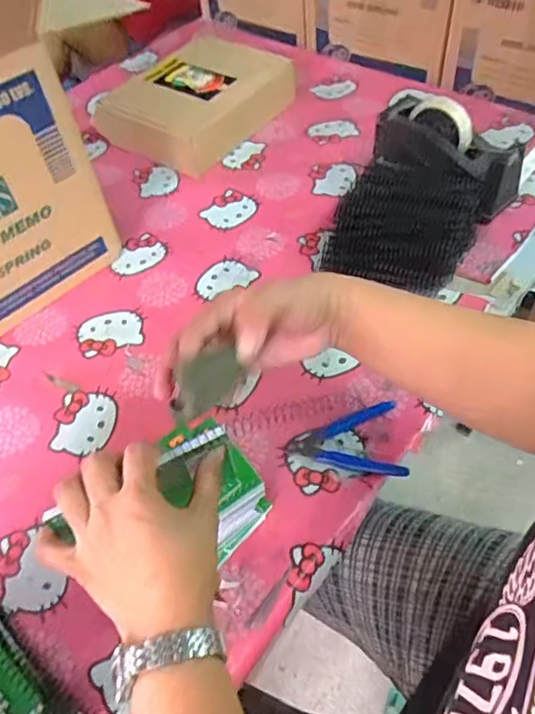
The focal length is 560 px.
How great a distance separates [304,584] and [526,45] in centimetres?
82.2

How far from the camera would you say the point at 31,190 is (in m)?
0.634

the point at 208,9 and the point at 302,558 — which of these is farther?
the point at 208,9

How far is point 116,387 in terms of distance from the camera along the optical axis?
0.650m

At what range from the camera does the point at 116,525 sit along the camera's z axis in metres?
0.340

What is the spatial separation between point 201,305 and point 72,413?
20.7 centimetres

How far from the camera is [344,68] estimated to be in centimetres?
101.1

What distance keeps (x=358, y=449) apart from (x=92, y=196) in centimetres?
44.1

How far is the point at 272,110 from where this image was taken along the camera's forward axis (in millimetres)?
940

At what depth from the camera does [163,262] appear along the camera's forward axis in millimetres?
766

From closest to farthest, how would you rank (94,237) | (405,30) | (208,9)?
(94,237) < (405,30) < (208,9)

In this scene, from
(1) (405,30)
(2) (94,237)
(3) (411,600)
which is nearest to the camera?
(3) (411,600)

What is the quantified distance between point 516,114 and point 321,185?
0.346m

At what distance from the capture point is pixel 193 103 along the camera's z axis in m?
0.866

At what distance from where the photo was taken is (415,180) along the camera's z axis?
750 millimetres

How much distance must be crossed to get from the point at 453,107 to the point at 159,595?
69.9cm

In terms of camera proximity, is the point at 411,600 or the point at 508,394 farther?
the point at 411,600

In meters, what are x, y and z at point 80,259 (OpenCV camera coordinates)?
(-0.243, -0.127, 0.728)

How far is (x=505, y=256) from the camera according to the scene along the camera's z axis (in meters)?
0.726

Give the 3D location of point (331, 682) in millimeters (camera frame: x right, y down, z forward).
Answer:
(119, 606, 1045)

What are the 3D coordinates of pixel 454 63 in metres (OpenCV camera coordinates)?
(0.309, -0.485, 0.926)

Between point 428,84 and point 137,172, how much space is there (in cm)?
52.2

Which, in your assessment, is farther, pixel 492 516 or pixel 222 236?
pixel 492 516
